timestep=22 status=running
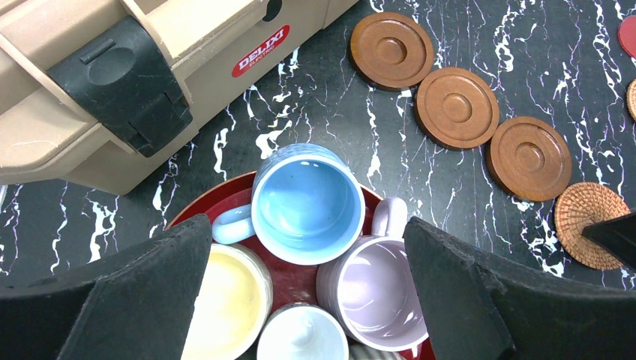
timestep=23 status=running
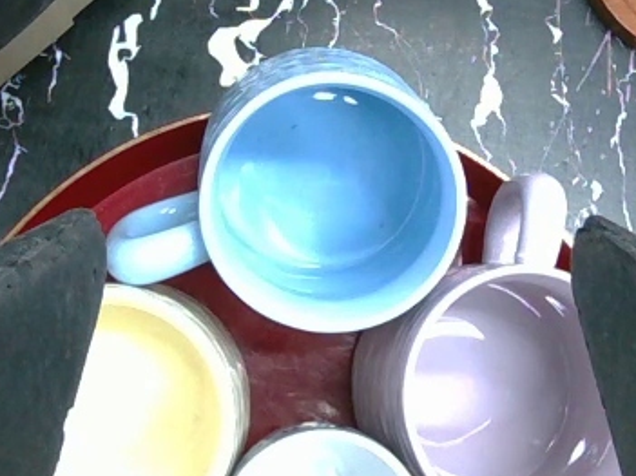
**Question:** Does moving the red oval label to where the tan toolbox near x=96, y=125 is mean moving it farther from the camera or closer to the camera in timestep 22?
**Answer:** Closer.

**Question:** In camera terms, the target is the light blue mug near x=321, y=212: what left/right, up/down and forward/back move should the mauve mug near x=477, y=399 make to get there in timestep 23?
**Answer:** Left 2.6 inches, up 3.2 inches and back 0.1 inches.

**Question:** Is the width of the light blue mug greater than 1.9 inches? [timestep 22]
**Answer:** Yes.

